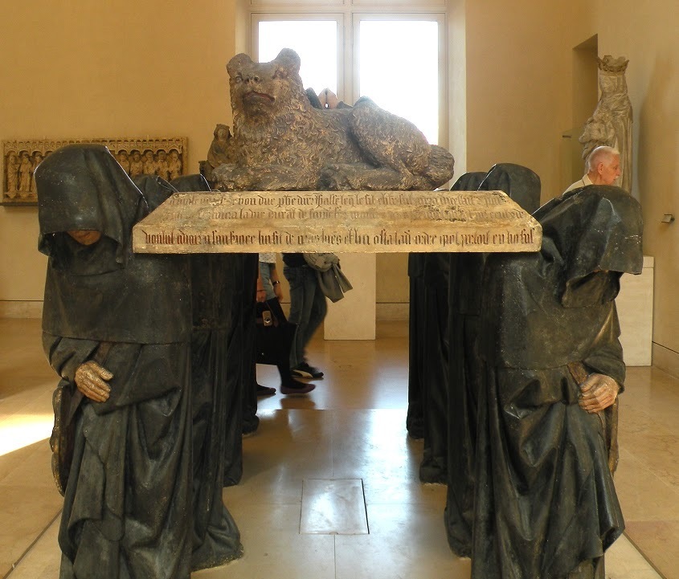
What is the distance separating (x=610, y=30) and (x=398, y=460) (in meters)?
6.50

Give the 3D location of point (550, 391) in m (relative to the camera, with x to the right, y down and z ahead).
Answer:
(0.74, 0.36, 2.61)

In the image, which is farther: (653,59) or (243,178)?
(653,59)

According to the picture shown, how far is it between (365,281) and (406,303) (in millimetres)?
2133

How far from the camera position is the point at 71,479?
9.05ft

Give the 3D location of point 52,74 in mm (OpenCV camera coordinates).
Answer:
(-3945, -2962, 10289)

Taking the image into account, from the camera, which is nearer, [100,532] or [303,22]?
[100,532]

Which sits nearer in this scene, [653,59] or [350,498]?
[350,498]

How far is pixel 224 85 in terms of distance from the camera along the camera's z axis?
10.2 metres

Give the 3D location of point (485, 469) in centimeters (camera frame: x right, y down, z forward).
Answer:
(55, 67, 280)

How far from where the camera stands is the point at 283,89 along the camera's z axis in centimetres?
331

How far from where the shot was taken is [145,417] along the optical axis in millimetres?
2775

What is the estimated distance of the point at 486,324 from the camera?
9.02ft

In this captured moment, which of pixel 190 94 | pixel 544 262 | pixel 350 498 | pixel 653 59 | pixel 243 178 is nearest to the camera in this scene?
pixel 544 262

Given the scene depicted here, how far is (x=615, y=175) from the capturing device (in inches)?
267

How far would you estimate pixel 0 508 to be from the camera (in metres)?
3.92

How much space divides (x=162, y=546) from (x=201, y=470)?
489 mm

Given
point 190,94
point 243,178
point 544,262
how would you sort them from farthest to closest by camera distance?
point 190,94, point 243,178, point 544,262

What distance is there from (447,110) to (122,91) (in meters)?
4.65

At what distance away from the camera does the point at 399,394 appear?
6.33 m

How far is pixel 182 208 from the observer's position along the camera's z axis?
2678mm

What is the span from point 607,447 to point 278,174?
5.59ft

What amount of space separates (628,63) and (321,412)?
537cm
